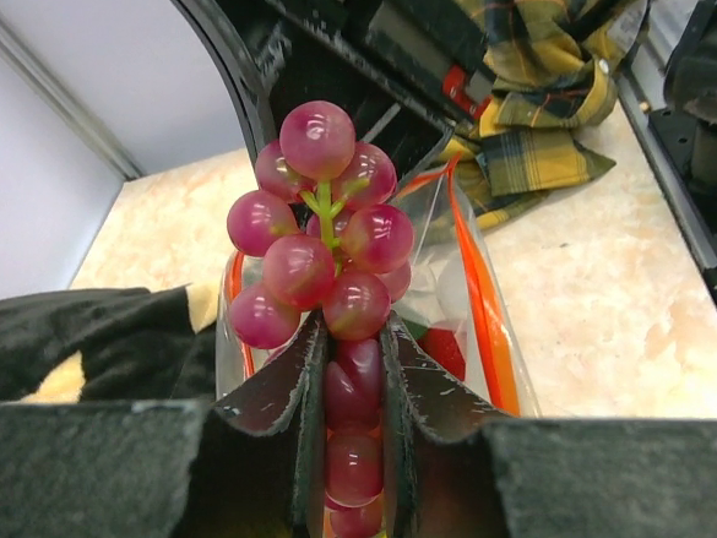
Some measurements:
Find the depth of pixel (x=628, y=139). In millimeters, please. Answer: 451 millimeters or so.
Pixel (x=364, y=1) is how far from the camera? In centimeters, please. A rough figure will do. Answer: Close to 12 centimeters.
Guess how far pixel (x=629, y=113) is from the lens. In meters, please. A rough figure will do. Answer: That's 0.47 meters.
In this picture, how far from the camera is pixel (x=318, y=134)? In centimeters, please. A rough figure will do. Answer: Depth: 11 centimeters.
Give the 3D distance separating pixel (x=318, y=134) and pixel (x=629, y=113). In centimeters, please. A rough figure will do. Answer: Roughly 47 centimeters.
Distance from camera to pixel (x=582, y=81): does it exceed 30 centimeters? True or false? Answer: True.
